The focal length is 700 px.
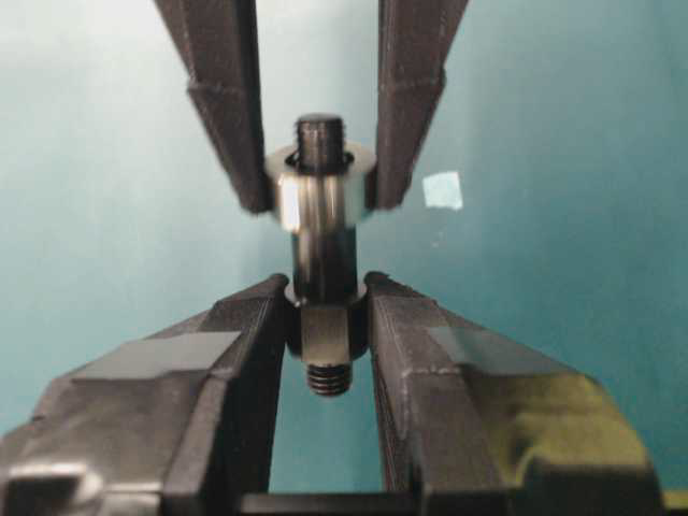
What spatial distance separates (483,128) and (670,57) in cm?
6.4

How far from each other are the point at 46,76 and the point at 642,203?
0.695 ft

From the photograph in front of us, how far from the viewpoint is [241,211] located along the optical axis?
22.7 cm

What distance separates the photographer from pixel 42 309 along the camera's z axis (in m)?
0.224

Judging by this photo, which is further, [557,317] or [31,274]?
[31,274]

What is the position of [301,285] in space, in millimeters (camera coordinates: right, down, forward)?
(-8, 4, 146)

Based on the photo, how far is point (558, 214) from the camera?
0.695ft

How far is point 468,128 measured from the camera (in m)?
0.226

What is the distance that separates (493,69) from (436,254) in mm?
69

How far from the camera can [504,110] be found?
22.7 centimetres

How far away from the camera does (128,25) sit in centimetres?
26.2

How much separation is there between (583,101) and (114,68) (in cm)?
16.5

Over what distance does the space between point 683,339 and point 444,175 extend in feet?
0.275

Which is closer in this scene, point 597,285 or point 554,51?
point 597,285

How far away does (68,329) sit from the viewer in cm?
22.0

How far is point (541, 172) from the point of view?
0.712ft

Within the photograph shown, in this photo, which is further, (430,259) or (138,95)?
(138,95)

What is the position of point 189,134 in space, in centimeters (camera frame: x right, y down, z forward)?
(-5.2, -4.6, 24.0)

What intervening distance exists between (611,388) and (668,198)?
0.061 metres

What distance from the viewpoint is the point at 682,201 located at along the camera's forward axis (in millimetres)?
208

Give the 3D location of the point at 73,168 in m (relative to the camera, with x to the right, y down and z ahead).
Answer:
(-0.092, -0.035, 0.242)
